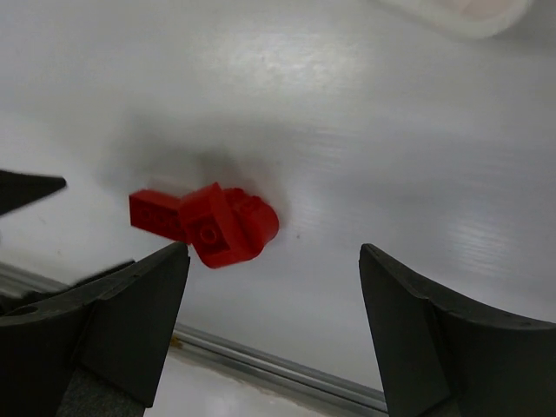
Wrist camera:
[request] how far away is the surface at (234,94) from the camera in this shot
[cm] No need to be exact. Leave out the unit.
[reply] 25
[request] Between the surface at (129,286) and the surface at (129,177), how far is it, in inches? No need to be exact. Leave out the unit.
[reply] 10
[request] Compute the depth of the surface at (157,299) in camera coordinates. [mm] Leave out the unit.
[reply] 115
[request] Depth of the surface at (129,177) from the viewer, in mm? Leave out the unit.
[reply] 319
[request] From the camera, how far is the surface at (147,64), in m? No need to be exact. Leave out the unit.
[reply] 0.27
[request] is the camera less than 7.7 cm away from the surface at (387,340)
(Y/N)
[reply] N
